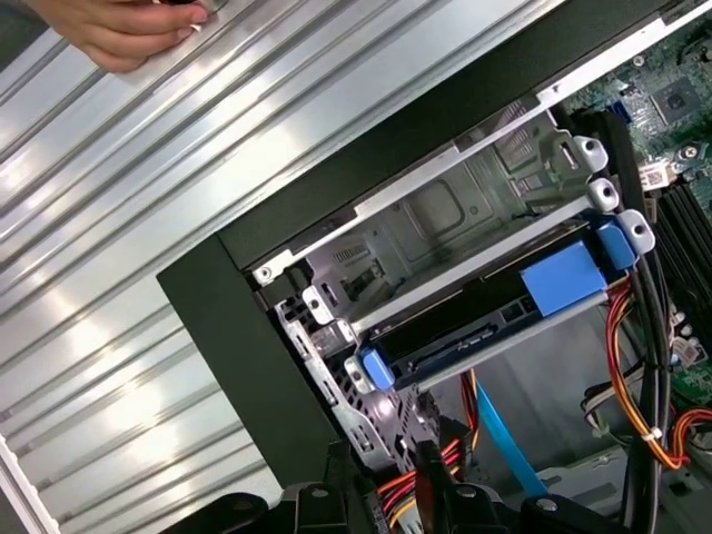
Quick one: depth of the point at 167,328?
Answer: 38.2 centimeters
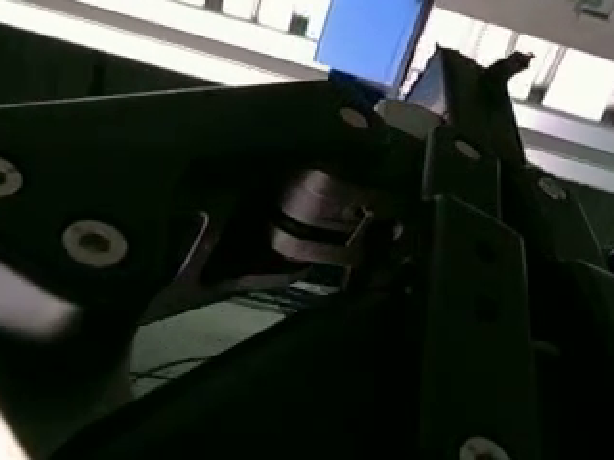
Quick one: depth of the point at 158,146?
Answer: 9.2 centimeters
